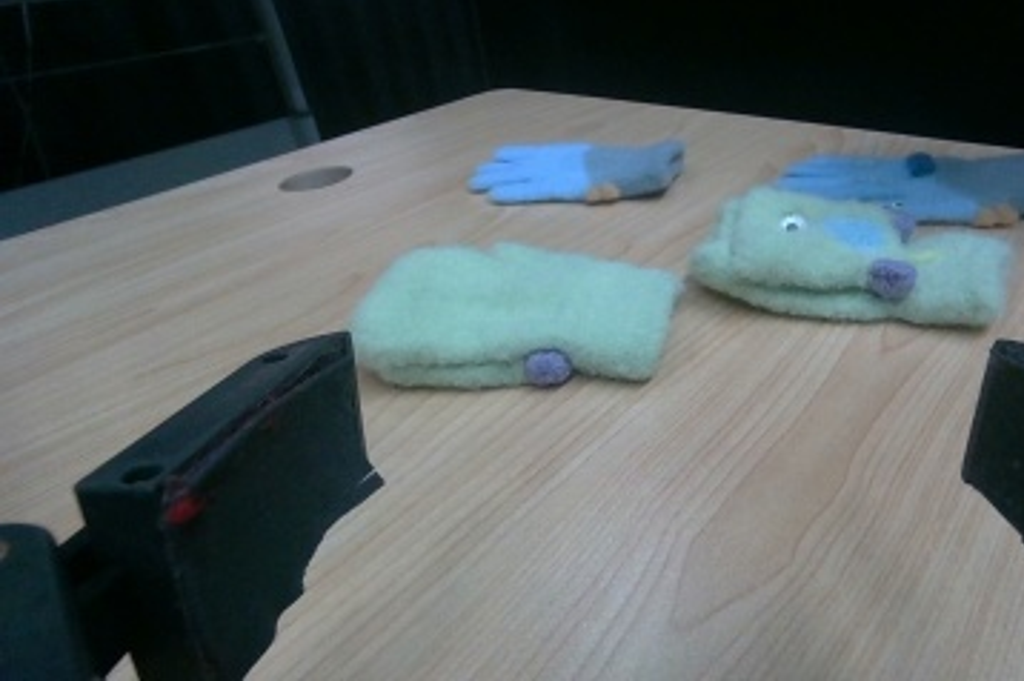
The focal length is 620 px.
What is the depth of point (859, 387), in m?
0.201
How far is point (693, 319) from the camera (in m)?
0.243
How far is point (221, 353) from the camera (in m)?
0.251
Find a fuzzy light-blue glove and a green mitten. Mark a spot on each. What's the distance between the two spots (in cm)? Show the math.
Fuzzy light-blue glove: at (562, 173), depth ≈ 36.9 cm
Green mitten: at (510, 316), depth ≈ 21.3 cm
Gap in the image plane ≈ 9.1 cm
Depth gap = 36.9 − 21.3 = 15.6 cm
Total distance = √(gap in the image plane² + depth gap²) = √(9.1² + 15.6²) = 18.1 cm
